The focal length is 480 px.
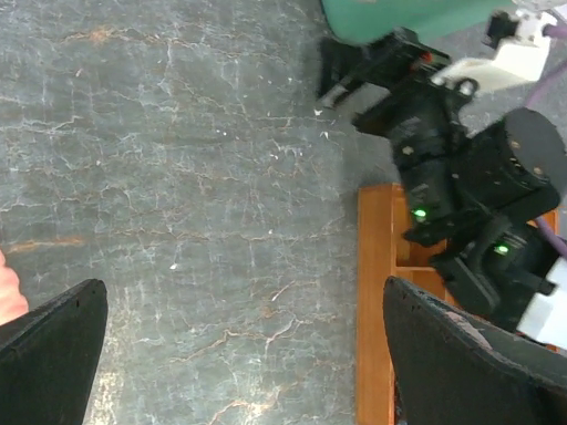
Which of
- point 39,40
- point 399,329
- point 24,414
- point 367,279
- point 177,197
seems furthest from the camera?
point 367,279

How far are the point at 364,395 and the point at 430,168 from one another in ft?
0.861

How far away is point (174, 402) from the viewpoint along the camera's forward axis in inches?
15.69

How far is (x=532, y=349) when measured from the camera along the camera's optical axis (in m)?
0.092

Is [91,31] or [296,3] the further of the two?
[296,3]

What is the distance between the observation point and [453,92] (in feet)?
1.303

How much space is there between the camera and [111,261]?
1.229ft

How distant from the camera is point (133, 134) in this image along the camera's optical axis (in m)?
0.392

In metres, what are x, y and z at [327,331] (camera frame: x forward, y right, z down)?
(0.503, 0.045, 0.125)

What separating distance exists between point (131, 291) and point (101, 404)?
91 mm

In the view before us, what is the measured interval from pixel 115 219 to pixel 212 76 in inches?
6.31

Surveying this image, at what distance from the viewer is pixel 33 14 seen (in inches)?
13.86

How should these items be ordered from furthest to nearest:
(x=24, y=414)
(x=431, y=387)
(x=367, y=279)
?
(x=367, y=279) > (x=431, y=387) > (x=24, y=414)

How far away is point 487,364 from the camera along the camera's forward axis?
84 mm

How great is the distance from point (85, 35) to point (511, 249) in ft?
1.209

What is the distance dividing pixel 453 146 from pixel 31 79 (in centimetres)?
32.8

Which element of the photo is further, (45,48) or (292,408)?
(292,408)

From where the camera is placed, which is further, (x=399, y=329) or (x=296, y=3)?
(x=296, y=3)

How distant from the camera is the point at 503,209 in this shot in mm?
351

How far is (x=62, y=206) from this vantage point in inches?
14.00

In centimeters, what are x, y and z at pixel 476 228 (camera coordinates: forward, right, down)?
(36.9, 14.4, 1.2)

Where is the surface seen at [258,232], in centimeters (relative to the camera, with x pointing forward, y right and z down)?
(46.0, -2.5, 2.0)

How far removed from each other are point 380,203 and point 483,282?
0.163 metres
